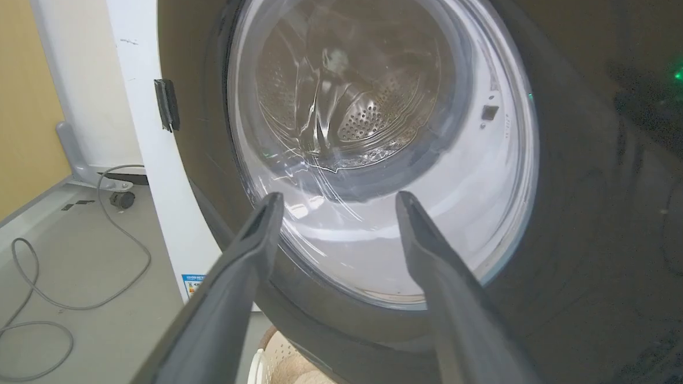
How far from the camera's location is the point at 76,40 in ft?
2.470

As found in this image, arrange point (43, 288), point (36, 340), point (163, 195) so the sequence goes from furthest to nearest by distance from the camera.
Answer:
point (43, 288)
point (36, 340)
point (163, 195)

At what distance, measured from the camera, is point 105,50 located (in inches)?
30.44

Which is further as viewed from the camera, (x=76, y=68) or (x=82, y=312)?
(x=76, y=68)

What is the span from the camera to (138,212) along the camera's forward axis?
906 mm

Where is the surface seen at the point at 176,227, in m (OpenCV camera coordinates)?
(-0.277, 0.060, 0.475)

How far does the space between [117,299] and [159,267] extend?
10.9 centimetres

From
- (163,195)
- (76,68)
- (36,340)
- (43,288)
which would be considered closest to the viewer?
(163,195)

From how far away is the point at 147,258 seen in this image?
0.746 metres

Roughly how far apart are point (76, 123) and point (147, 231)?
44.7 cm

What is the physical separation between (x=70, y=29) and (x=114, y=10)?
0.696 m

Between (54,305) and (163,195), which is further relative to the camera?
(54,305)

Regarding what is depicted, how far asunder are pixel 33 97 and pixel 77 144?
188 millimetres

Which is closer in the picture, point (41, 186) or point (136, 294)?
point (136, 294)

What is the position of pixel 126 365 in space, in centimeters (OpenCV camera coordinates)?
(-40.6, 32.8, 52.6)

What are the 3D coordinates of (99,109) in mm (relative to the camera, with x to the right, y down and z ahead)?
(-765, -259, 867)

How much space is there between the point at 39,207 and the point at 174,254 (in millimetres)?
682

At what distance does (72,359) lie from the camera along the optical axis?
0.523 metres

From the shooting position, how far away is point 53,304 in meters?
0.612

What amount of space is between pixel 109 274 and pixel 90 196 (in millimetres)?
414

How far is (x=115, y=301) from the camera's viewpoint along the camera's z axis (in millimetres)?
634

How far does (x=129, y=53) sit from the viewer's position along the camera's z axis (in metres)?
0.331

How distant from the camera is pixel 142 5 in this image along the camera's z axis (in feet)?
1.004
